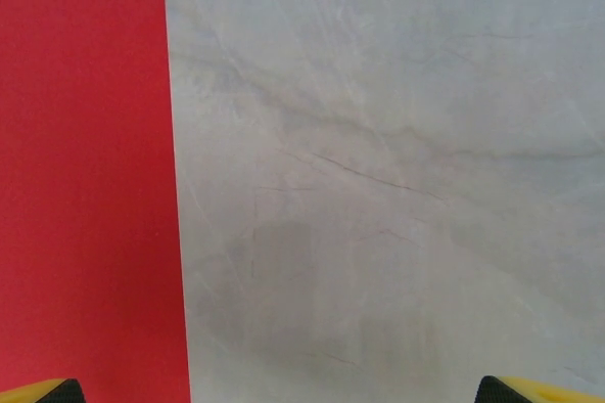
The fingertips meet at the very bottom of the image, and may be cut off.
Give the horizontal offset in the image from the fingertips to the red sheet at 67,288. 6.4 cm to the left
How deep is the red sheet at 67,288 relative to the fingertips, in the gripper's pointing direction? 3.5 cm
